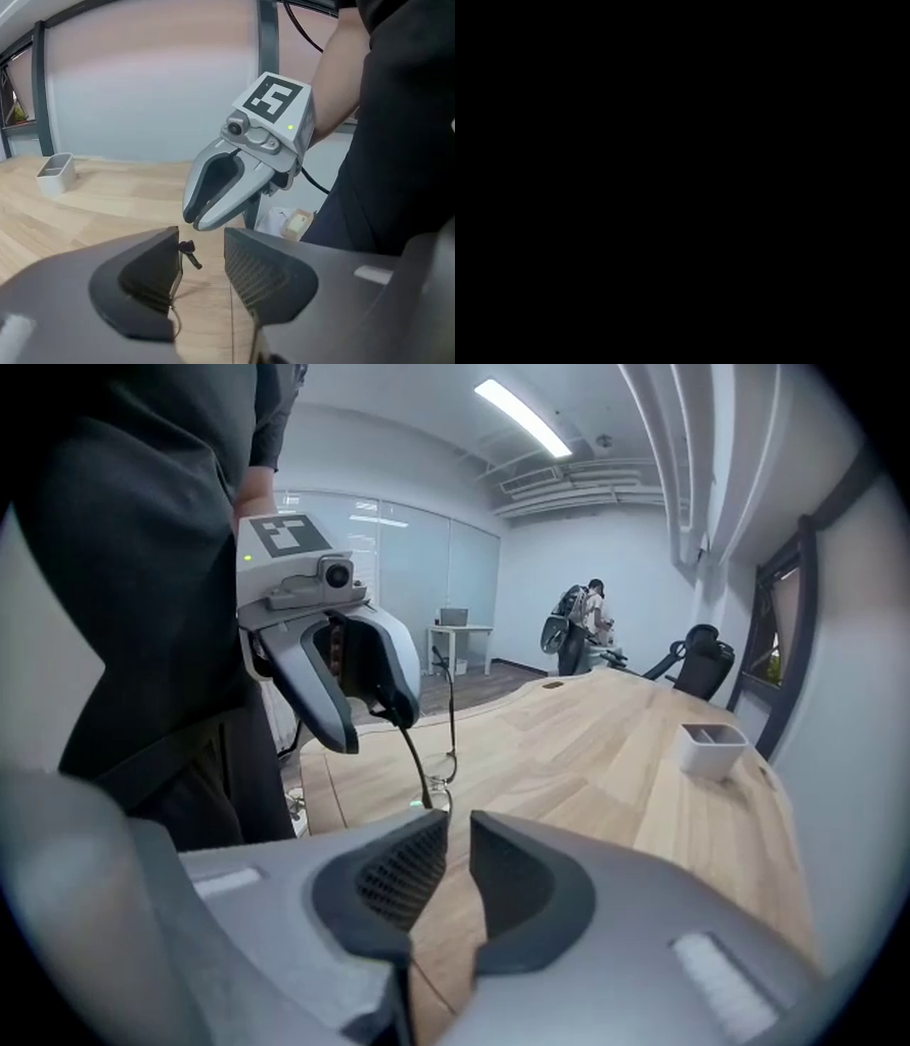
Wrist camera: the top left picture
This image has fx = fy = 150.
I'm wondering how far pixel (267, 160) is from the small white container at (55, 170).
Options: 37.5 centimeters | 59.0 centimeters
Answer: 59.0 centimeters
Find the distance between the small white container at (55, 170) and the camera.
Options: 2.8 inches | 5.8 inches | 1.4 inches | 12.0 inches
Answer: 12.0 inches
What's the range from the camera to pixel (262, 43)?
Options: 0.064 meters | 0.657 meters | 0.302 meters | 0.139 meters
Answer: 0.657 meters
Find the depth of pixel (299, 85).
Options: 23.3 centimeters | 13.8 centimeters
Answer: 13.8 centimeters
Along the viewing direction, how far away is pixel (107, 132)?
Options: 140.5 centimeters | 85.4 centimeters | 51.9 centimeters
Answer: 85.4 centimeters
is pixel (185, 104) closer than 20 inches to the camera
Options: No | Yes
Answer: No
